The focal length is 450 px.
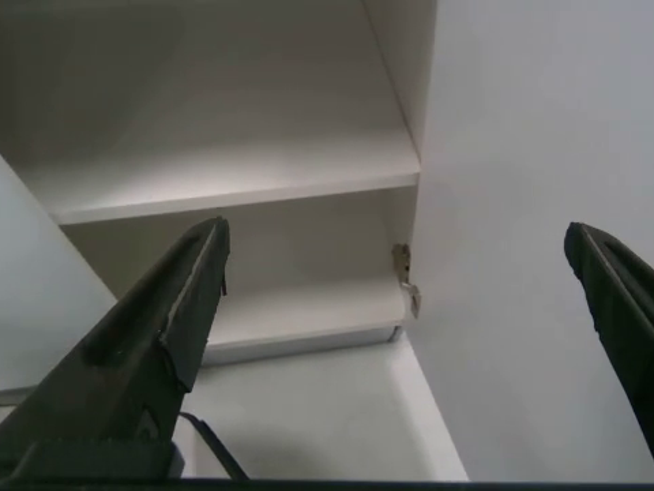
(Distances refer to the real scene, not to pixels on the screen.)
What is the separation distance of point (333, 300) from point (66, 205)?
14.08 inches

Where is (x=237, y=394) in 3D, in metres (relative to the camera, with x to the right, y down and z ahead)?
(-0.138, 0.232, 0.710)

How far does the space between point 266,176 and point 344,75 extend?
0.187 metres

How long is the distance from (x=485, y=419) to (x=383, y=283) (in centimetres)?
28.6

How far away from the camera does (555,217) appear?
240mm

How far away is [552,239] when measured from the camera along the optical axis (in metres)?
0.248

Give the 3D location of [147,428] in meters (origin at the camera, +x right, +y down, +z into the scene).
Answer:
(-0.031, 0.032, 0.080)

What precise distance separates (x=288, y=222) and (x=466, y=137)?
458 mm

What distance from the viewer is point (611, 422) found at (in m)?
0.233

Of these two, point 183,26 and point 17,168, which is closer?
point 17,168

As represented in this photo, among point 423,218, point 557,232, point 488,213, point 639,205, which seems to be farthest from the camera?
point 423,218

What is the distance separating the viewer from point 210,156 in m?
0.479

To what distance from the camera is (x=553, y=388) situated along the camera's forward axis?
285 millimetres

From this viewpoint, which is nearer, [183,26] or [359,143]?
[359,143]

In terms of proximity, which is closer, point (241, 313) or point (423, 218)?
point (423, 218)

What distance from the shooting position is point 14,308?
0.604m

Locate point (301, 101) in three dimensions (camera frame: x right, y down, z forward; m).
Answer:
(-0.029, -0.168, 0.524)

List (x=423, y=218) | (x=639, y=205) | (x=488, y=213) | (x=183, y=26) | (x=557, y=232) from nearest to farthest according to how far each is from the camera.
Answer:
(x=639, y=205), (x=557, y=232), (x=488, y=213), (x=423, y=218), (x=183, y=26)

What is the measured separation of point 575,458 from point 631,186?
0.197 meters

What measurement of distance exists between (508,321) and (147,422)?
297 mm

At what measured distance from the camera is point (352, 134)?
1.579 feet

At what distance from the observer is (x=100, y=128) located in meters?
0.523

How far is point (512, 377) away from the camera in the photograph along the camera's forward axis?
0.342 metres
